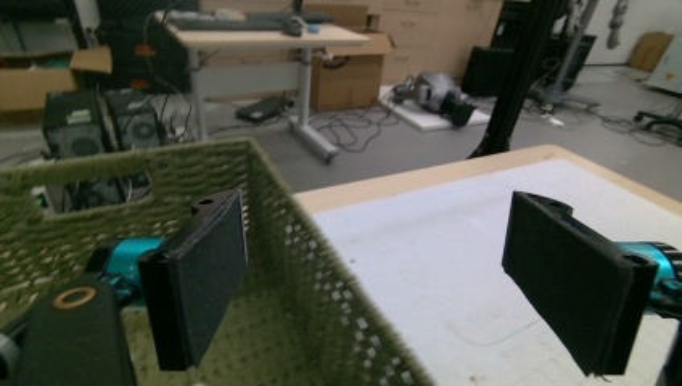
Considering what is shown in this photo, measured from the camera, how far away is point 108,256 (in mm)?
77

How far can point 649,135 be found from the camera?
9.085 feet

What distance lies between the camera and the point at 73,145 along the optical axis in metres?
1.251

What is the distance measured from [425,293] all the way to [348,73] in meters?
2.281

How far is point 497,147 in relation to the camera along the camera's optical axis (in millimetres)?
1528

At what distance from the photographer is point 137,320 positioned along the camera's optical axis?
0.284 meters

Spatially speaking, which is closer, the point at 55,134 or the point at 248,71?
the point at 55,134

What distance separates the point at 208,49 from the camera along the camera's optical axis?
4.112ft

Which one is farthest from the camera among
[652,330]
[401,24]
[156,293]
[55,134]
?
[401,24]

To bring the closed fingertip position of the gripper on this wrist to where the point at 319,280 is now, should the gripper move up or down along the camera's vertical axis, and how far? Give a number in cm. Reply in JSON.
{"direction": "down", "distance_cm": 5.1}

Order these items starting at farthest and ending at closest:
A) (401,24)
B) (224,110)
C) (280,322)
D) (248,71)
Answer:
(401,24) > (224,110) > (248,71) > (280,322)

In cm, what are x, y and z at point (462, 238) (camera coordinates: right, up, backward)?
(14.9, -5.6, -43.0)

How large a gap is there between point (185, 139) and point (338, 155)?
853 mm

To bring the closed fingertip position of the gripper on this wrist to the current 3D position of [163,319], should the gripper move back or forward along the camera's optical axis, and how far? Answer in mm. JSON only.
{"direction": "back", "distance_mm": 48}

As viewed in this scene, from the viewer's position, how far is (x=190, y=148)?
30.4 cm

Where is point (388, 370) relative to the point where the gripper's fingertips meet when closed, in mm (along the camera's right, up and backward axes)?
(14, -81, -60)

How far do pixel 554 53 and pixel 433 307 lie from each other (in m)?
3.828

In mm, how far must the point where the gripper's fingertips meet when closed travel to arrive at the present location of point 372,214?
342

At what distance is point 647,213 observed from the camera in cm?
52.8

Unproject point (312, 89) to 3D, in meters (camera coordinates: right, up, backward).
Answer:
(-0.200, 0.730, -2.456)

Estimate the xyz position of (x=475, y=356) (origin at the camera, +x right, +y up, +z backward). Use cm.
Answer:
(11.4, -14.0, -29.7)

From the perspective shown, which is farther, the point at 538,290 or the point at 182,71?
the point at 182,71

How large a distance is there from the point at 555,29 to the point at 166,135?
3.548m

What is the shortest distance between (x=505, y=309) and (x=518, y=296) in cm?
2.7

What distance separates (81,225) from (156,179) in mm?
71

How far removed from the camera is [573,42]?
9.896ft

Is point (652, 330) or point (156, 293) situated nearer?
point (156, 293)
